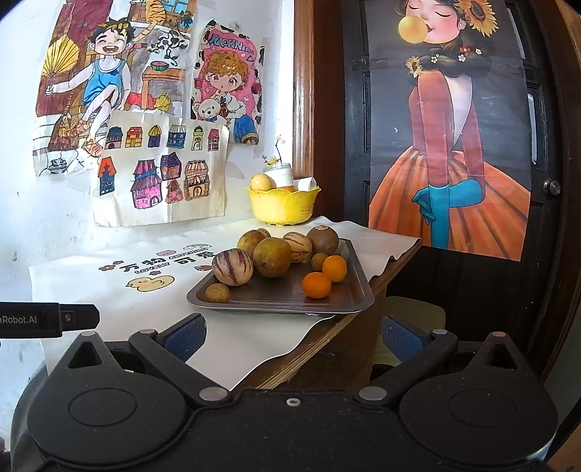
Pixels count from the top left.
> If the striped melon-like fruit at 232,268 were moved to the other side of the poster, which way would it travel in the picture, left or right?
right
> If the camera turned away from the poster by mistake, from which edge of the view would the poster leave, right or left?
right
> Leaving out the nearer of the striped melon-like fruit at 232,268 and the poster to the camera, is the poster the one left?
yes
